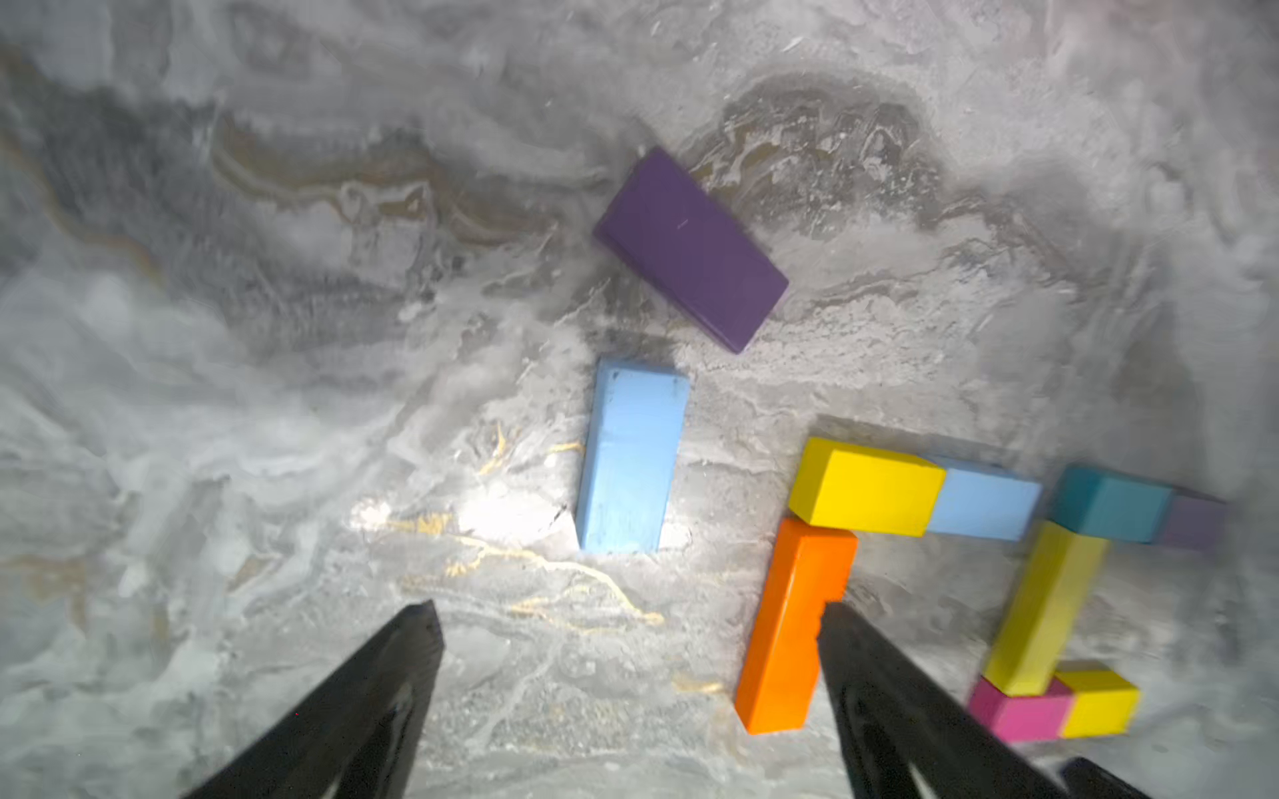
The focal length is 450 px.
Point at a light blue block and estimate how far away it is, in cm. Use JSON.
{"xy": [641, 395], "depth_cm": 14.3}
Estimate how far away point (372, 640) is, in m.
0.079
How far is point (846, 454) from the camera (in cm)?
17.4
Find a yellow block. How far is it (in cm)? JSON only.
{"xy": [868, 489], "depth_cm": 18.0}
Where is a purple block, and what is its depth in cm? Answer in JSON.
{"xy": [668, 231], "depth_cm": 13.3}
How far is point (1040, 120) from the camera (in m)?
0.182
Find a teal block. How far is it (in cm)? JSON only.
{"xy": [1112, 506], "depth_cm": 23.5}
